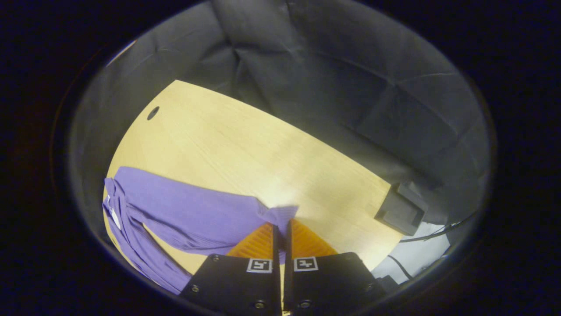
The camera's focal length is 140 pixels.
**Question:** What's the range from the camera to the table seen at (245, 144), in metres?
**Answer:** 0.178 m.

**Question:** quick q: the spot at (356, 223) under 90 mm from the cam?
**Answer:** No.

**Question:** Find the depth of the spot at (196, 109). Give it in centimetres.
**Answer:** 21.8 cm.

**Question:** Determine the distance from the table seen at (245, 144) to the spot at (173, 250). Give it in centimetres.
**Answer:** 22.3 cm.

